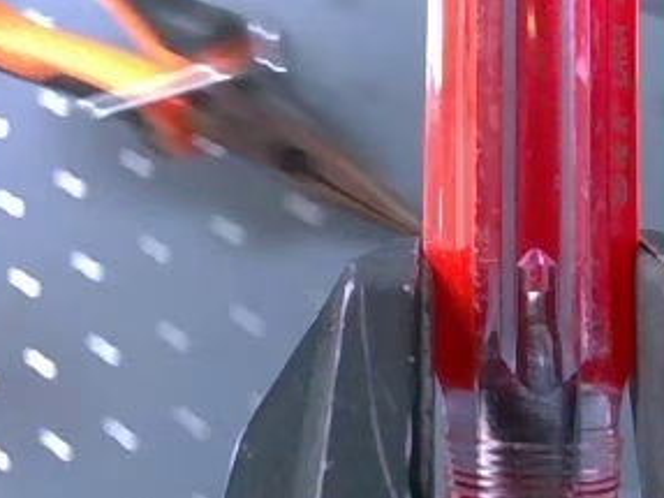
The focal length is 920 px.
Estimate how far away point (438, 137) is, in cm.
10.0
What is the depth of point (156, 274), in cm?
26.4
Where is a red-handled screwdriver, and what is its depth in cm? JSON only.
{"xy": [530, 218], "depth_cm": 9.5}
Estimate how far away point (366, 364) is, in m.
0.076
